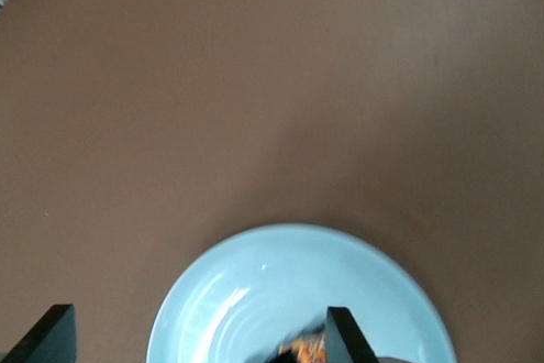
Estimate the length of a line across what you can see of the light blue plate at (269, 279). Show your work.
Actual span ≈ 17.5 cm
Edges: (150, 342), (428, 301)
Apparent span = √((428 - 150)² + (342 - 301)²) = 281 px
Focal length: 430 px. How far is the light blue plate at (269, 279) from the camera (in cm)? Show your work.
Distance = focal length · actual span / apparent span = 430 · 17.5 / 281 = 26.8 cm
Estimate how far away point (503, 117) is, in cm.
26.9
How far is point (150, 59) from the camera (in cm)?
31.8
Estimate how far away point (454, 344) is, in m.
0.26
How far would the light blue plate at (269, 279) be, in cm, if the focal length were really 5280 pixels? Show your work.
Distance = focal length · actual span / apparent span = 5280 · 17.5 / 281 = 328.8 cm
